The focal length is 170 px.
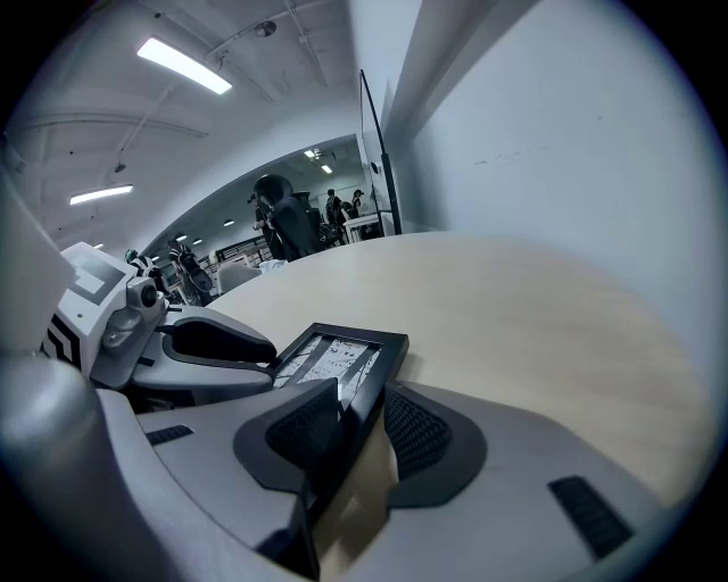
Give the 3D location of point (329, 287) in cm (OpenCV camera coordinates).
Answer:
(-7.2, -1.5, 36.6)

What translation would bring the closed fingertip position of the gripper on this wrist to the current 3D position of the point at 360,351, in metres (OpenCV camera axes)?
(0.005, -0.007, 0.024)

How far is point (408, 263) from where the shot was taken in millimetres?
386

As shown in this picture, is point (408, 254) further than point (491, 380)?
Yes

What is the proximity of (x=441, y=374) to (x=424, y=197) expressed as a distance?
135.4 cm

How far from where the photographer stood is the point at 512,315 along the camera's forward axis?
6.34 inches

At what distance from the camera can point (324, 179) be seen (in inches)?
139.00

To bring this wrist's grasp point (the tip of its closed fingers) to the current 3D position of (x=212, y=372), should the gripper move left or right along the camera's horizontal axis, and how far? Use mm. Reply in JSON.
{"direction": "left", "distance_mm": 96}

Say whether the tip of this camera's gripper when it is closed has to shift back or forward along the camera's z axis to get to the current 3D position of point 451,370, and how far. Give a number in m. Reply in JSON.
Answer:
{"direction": "forward", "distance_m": 0.026}

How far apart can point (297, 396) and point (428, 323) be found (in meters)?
0.165

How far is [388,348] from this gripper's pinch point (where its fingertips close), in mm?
35

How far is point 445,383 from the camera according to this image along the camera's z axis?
123 millimetres

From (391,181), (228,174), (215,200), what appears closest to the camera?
(391,181)

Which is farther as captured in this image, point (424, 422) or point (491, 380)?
point (491, 380)

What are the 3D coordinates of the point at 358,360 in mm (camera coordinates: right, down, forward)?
(-3, 51, 124)

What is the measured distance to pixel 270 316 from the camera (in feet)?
0.982

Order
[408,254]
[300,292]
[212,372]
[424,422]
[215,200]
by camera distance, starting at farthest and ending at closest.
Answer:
[215,200], [408,254], [300,292], [212,372], [424,422]

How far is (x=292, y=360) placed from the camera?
0.144 metres

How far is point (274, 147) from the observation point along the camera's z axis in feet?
6.956

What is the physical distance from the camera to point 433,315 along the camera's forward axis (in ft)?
0.672

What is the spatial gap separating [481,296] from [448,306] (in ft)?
0.176

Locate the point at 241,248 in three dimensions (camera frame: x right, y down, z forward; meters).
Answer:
(-2.997, -1.128, 3.648)

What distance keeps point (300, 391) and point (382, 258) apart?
0.418 m

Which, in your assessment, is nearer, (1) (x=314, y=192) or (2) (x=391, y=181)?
(2) (x=391, y=181)

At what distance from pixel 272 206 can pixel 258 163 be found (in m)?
2.688

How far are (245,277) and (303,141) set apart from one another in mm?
2415

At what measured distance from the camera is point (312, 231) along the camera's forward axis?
2.392 ft
